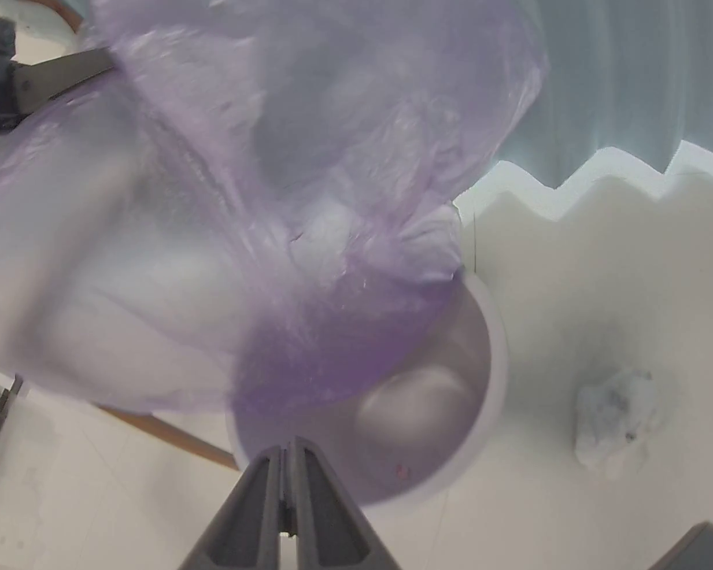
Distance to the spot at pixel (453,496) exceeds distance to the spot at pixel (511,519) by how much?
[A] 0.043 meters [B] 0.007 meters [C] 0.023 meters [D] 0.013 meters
[A] 0.043 meters

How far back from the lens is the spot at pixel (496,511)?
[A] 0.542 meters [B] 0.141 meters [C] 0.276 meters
[C] 0.276 meters

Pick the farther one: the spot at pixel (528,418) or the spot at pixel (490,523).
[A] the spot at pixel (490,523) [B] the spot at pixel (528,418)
[B] the spot at pixel (528,418)

